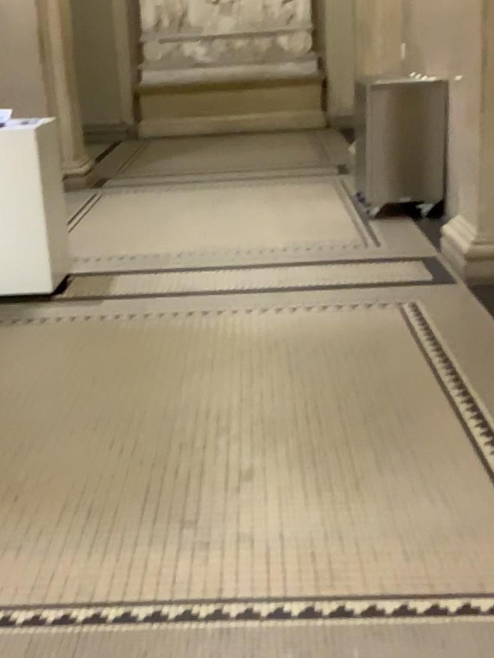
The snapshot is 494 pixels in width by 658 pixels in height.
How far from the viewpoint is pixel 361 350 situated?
451 centimetres

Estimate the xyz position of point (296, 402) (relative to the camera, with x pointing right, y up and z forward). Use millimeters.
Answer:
(197, -293, 3975)

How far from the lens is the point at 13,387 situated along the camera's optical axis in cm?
427

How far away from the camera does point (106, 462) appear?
138 inches

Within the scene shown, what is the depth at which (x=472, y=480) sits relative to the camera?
3.26 m

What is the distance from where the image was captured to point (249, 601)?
2614 millimetres

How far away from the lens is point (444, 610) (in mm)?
2546

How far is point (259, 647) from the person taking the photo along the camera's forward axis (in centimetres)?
242

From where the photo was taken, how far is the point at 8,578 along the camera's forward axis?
9.09 feet

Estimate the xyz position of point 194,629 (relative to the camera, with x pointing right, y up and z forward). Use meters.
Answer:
(-0.13, -0.76, 2.50)

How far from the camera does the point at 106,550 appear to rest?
2907 mm
